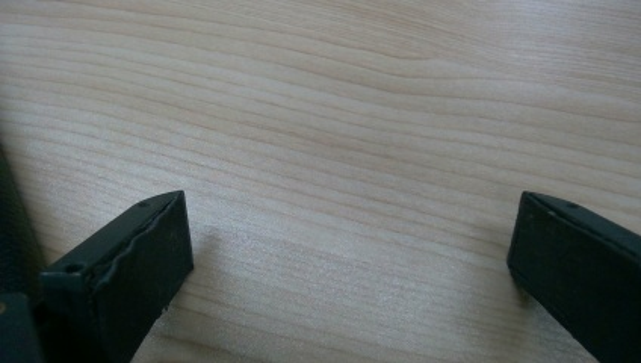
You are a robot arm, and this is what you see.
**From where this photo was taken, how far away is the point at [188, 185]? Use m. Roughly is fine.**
About 0.11 meters.

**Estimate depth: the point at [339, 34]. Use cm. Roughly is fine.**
14 centimeters, roughly.

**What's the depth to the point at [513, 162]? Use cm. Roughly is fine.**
Somewhere near 11 centimeters.

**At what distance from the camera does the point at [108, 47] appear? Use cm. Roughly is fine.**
Close to 14 centimeters.

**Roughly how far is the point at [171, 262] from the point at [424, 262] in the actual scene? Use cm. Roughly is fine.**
7 centimeters or so.

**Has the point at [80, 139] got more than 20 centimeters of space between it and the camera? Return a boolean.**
False

